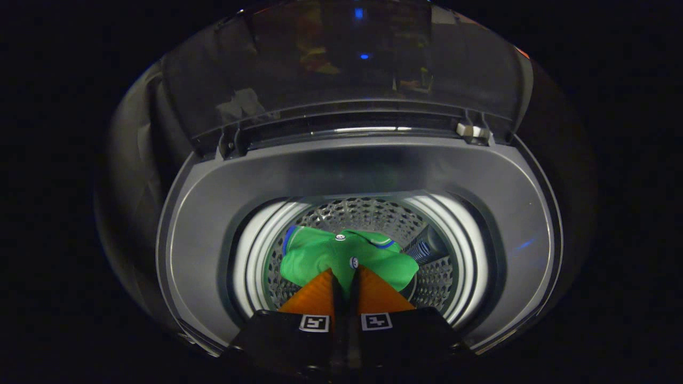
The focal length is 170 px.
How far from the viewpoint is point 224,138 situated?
133 mm

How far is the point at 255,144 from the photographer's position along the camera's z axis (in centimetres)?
14.4

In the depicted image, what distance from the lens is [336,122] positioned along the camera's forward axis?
0.138 meters

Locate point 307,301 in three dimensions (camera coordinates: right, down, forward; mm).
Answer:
(-24, 73, 89)

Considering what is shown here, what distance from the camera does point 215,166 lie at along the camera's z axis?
0.134 metres

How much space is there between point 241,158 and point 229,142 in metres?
0.034

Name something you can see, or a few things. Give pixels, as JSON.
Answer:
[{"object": "transparent lid", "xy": [341, 64]}, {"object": "small white latch", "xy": [472, 131]}, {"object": "top-loading washing machine", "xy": [213, 213]}, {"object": "green shirt", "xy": [320, 256]}]

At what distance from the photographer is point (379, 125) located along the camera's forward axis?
0.453 feet

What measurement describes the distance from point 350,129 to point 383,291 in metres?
0.147

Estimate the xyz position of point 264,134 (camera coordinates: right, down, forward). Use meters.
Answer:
(-0.078, -0.070, 0.143)

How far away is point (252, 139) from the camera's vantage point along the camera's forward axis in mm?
144

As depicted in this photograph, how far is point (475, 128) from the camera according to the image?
120 mm

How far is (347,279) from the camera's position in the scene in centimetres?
12.4
